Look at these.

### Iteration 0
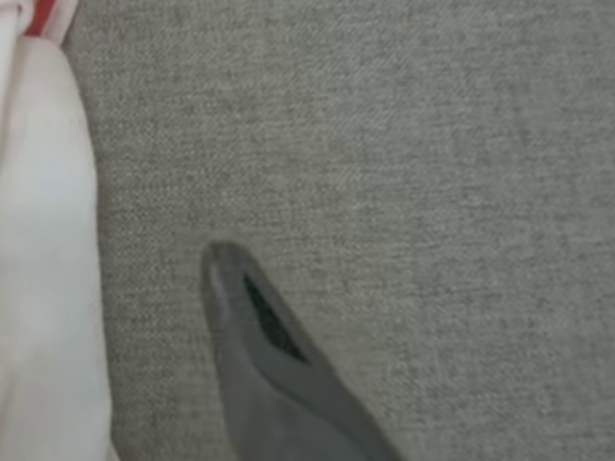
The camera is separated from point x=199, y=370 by 12.9 centimetres.
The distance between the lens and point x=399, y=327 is 13.6 centimetres.

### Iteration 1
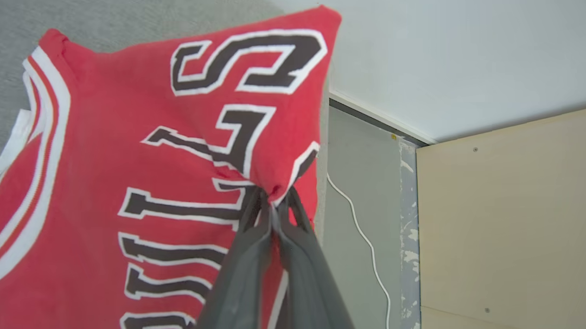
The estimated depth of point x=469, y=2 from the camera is 47.1 centimetres.
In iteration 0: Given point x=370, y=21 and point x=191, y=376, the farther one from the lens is point x=370, y=21.
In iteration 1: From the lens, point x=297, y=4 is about 50.6 centimetres away.
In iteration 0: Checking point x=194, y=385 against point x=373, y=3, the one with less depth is point x=194, y=385.
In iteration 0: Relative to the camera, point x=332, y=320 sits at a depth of 13.5 centimetres.
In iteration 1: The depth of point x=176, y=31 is 27.3 centimetres.
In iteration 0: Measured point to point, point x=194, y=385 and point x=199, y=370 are 0.3 centimetres apart.
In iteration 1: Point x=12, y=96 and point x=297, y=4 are 45.5 centimetres apart.
